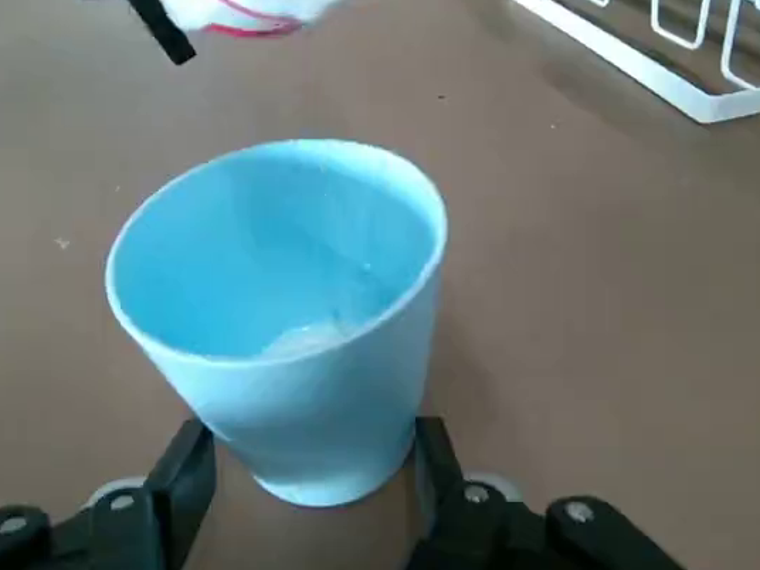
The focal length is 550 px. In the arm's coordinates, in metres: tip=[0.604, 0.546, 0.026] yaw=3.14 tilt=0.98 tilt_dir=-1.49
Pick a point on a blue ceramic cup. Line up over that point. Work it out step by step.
Blue ceramic cup: pixel (272, 280)
Spot straight below the gripper: (329, 466)
Offset right in the image ~ -0.011 m
Offset up in the image ~ 0.038 m
Image right, in the arm's axes = (cos(yaw), sin(yaw)) = (cos(3.14), sin(3.14)) = (-1.000, 0.002)
Image up, in the arm's axes = (-sin(yaw), cos(yaw)) = (-0.002, -1.000)
Move = offset right * image right + offset up * image up = -0.011 * (-1.000, 0.002) + 0.038 * (-0.002, -1.000) = (0.011, -0.038) m
Target = tip + move = (0.604, 0.546) + (0.011, -0.038) = (0.615, 0.508) m
Length of the move = sqrt(0.011**2 + (-0.038)**2) = 0.040 m
Lined up before the move (within 0.02 m)? 0.040 >= 0.02, so no
